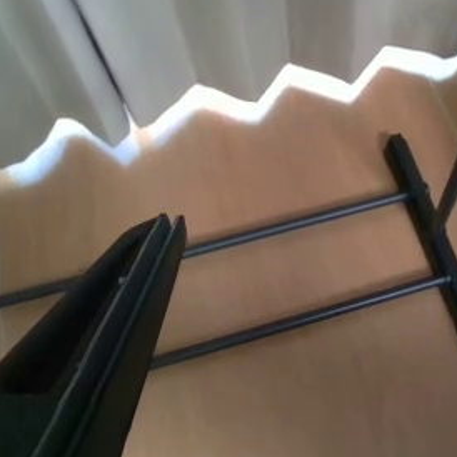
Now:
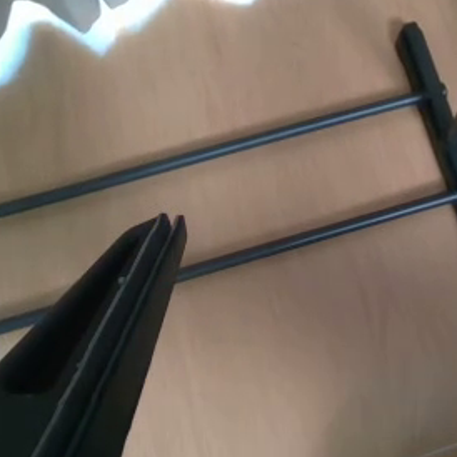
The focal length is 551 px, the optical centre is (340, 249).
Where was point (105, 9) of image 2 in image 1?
[134, 128]
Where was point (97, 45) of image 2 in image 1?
[124, 157]
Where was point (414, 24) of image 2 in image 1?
[399, 135]
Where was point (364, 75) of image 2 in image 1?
[357, 179]
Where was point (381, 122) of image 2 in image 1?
[372, 217]
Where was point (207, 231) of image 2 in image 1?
[217, 310]
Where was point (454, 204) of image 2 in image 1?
[440, 287]
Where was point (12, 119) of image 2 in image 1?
[45, 216]
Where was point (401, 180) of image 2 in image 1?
[391, 268]
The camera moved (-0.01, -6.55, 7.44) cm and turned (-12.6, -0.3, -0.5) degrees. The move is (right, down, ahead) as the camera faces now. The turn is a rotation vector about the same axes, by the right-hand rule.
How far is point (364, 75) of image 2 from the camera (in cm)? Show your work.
Match in image 1: (357, 179)
Lens distortion: small
Without the rotation = (357, 179) rotated by (12.6, 0.3, 0.5) degrees = (362, 50)
Shift in y = 50 - 75 = -25 px
Pixels from centre = 50 - 249 = -199 px
Depth = (focal length · move down - pixels from centre · move ahead) / shift = (551 · (-6.55) - (-199) · 7.44) / (-25) = (-3609.05 - (-1480.56)) / (-25) = -2128.49 / (-25) = 85.1 cm
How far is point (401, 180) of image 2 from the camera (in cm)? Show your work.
Match in image 1: (391, 268)
Lens distortion: small
Without the rotation = (391, 268) rotated by (12.6, 0.3, 0.5) degrees = (395, 146)
Shift in y = 146 - 180 = -34 px
Pixels from centre = 146 - 249 = -103 px
Depth = (focal length · move down - pixels from centre · move ahead) / shift = (551 · (-6.55) - (-103) · 7.44) / (-34) = (-3609.05 - (-766.32)) / (-34) = -2842.73 / (-34) = 83.6 cm
